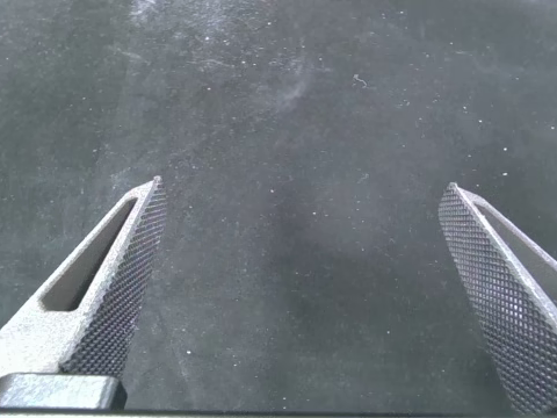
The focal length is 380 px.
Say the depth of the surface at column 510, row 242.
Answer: approx. 102 mm
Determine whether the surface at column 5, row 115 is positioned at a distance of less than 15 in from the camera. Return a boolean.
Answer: true
